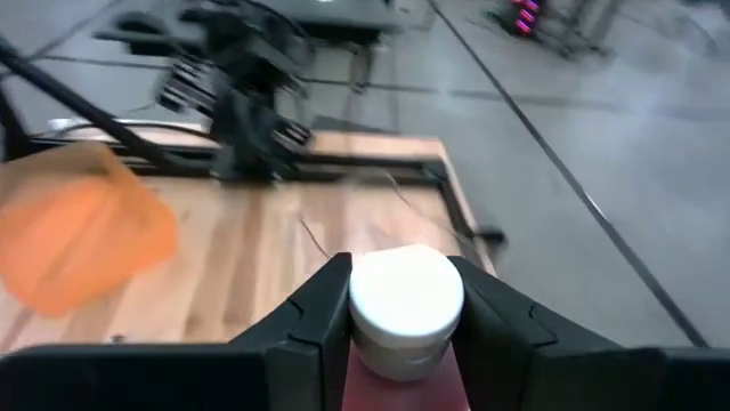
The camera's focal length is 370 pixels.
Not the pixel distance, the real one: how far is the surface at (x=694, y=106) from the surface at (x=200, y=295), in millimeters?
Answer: ~4621 mm
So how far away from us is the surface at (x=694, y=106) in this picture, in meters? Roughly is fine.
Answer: About 3.50 m from the camera.
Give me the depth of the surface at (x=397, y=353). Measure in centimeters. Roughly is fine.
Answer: The camera is 8 cm from the surface at (x=397, y=353).
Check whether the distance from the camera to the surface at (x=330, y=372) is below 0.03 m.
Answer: no
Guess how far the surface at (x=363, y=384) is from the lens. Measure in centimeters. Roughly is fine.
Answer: Maybe 9 cm.
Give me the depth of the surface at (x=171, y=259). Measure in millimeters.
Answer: I'd estimate 532 mm.
